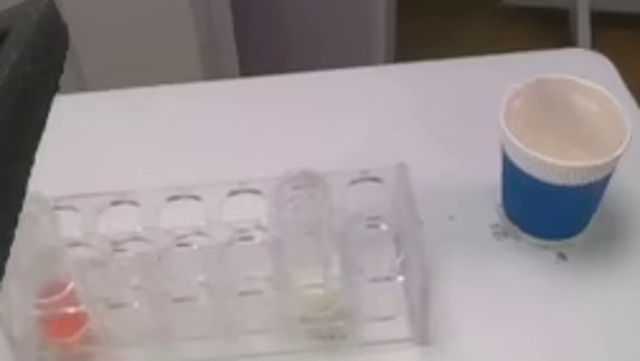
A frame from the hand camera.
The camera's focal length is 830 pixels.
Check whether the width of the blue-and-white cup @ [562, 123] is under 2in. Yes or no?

no

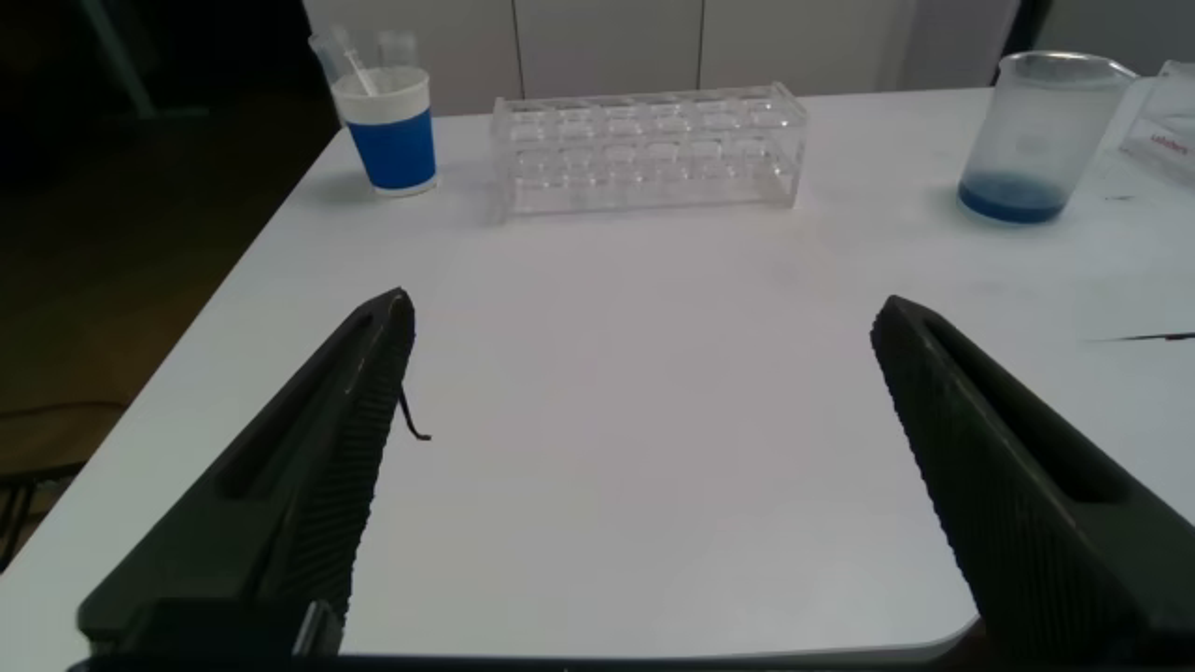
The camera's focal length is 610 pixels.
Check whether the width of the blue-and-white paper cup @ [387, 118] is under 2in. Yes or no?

no

